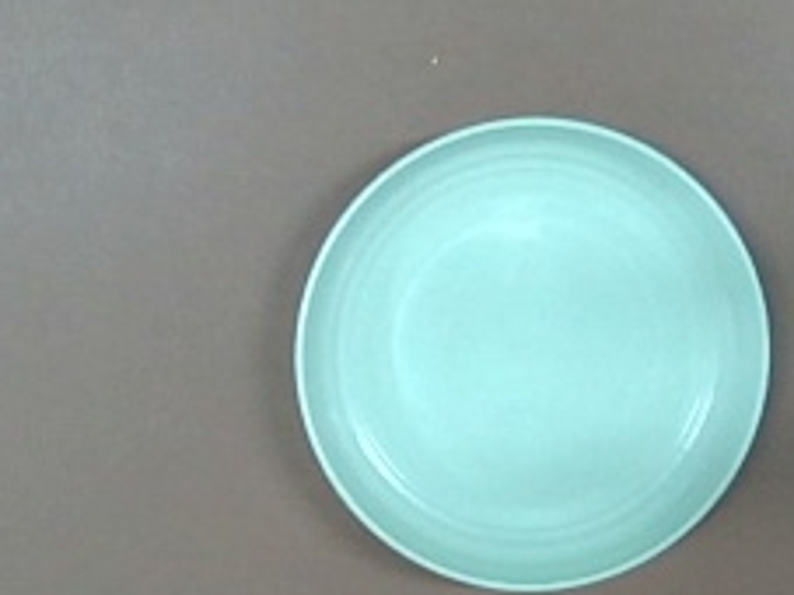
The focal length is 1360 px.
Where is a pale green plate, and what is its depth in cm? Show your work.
Position in the image: (533, 337)
Endpoints: (533, 120), (533, 589)
Apparent size = 589 - 120 = 469 px
Physical size ~ 18.1 cm
Depth = focal length * physical size / apparent size = 1360 * 18.1 / 469 = 52.5 cm
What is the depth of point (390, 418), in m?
0.53
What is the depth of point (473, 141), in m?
0.51
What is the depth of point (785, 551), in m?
0.55
